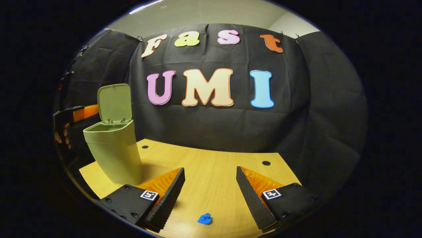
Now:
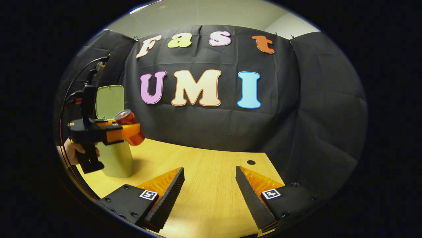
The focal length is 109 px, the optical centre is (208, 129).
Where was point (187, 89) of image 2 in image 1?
[198, 89]
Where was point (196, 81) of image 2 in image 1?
[207, 80]
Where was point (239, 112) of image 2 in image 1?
[253, 112]
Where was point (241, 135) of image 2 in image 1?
[255, 135]
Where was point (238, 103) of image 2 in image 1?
[252, 102]
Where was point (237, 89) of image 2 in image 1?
[250, 88]
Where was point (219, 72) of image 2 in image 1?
[230, 71]
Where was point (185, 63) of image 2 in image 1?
[194, 62]
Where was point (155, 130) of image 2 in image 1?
[165, 132]
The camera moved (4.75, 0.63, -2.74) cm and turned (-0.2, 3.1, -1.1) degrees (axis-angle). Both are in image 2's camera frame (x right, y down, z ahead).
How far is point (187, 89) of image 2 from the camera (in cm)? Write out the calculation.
Match in image 1: (198, 89)
Lens distortion: too large to triangulate
Estimated depth: about 69.8 cm
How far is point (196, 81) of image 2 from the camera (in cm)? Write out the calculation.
Match in image 1: (207, 80)
Lens distortion: too large to triangulate
Estimated depth: about 67.9 cm
